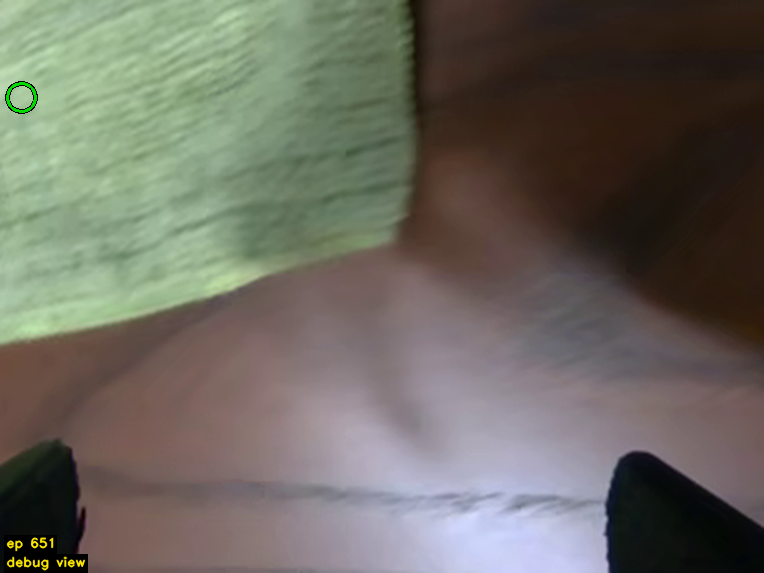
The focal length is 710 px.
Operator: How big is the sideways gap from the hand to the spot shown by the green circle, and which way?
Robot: left by 7.4 centimetres
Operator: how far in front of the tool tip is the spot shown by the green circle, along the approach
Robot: approx. 9.0 centimetres
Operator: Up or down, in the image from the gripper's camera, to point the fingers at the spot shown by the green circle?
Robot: up
